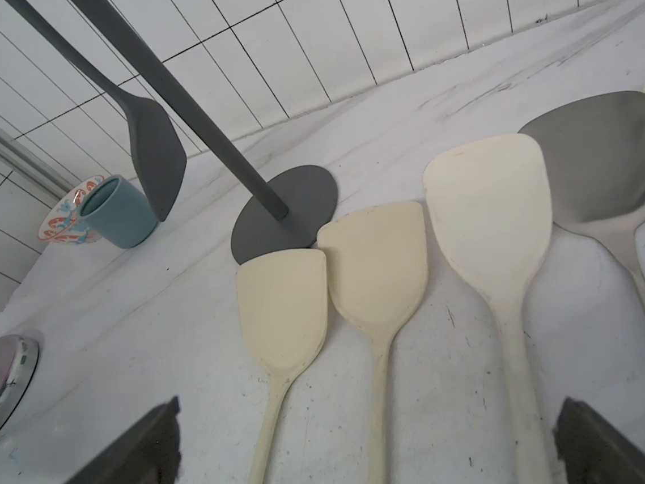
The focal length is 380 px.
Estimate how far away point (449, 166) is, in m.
0.31
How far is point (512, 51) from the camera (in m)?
0.44
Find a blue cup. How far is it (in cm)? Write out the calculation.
Position in the image: (116, 213)
Edges: (91, 191), (148, 234)
Size in the image = √((148 - 91)² + (234 - 191)²) = 71 px
Real size ≈ 10.0 cm
Distance = focal length · real size / size in the image = 380 · 10.0 / 71 = 53.5 cm
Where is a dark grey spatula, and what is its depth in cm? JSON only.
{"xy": [162, 142], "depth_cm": 35.4}
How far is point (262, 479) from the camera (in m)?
0.27
